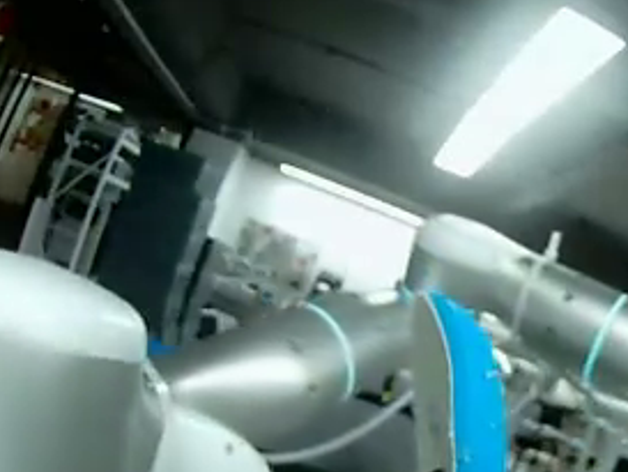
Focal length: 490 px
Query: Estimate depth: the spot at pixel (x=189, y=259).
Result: 201.1 cm
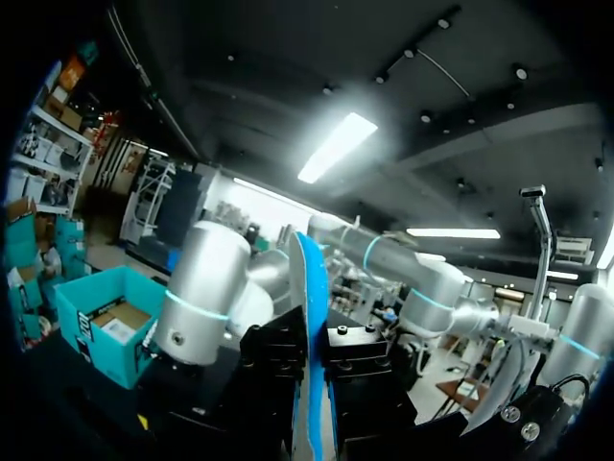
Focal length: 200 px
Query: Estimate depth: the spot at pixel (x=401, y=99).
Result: 171.2 cm
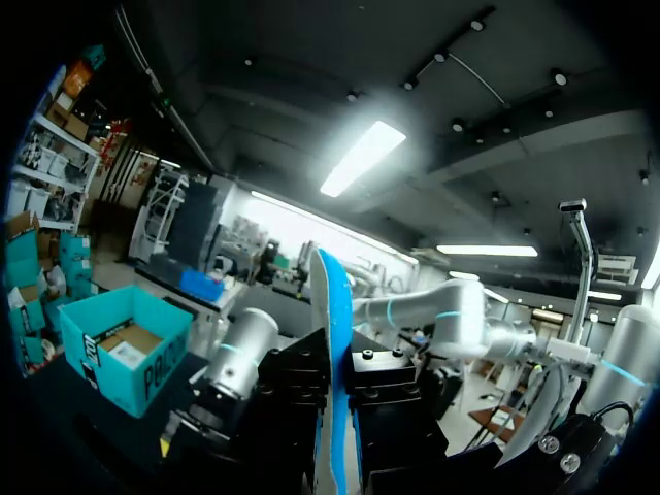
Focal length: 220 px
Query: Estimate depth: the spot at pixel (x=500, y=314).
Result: 414.0 cm
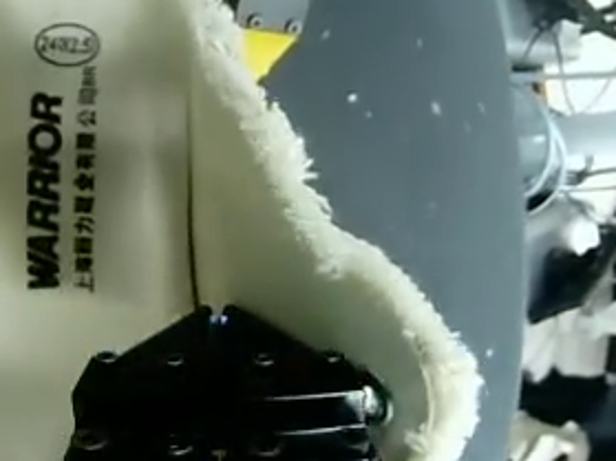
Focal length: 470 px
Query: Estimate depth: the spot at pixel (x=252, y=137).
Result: 9.1 cm
